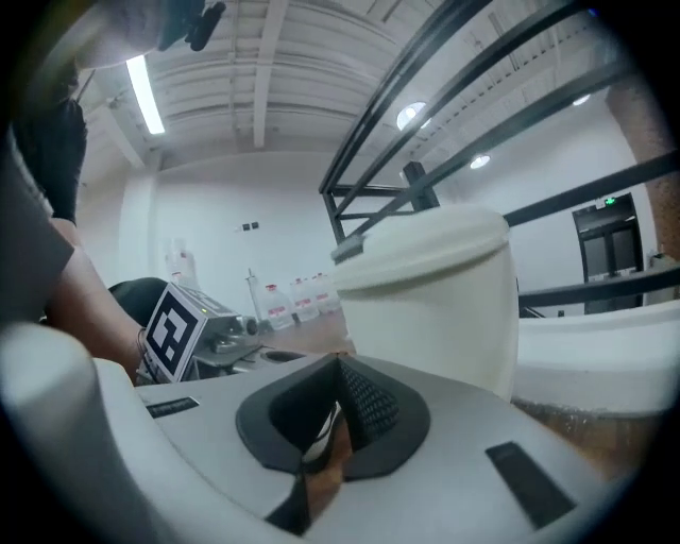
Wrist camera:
**is the spot at (353, 180) behind the spot at (213, 185) depth-wise
(Y/N)**
Y

**What's the depth to the spot at (241, 249) (meters)?**
2.09 m

**Looking at this photo, what's the depth of the spot at (293, 152) (meters)?**
2.59 m

**distance from camera to the spot at (252, 177) (meters)?**
2.27 m

**Depth to the spot at (226, 162), please. I need it in meters.**
2.12 m

**At what distance from the camera does the spot at (269, 220) appear (meters)?**
2.28 m

